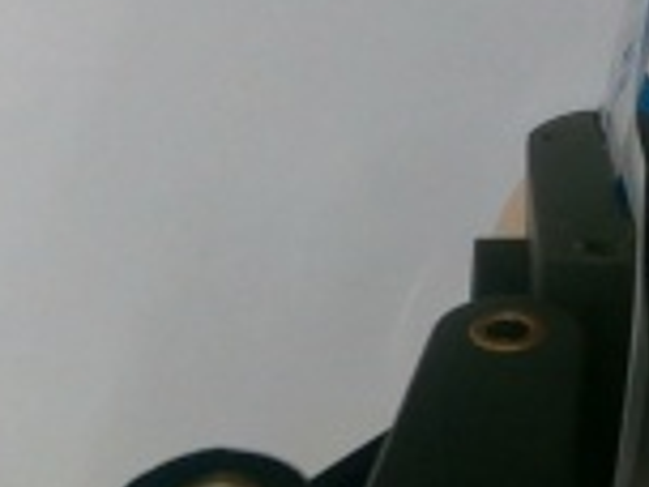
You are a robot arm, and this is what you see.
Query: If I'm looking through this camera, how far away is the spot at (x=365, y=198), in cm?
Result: Close to 27.5 centimeters.
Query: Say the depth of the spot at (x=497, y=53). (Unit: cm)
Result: 27.1 centimeters or so.
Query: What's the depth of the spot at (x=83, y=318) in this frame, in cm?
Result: That's 29.5 centimeters.
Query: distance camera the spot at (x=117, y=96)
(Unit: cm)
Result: 30.6 centimeters from the camera.
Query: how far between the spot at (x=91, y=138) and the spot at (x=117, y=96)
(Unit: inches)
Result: ~0.6 inches
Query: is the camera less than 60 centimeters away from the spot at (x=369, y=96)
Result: yes
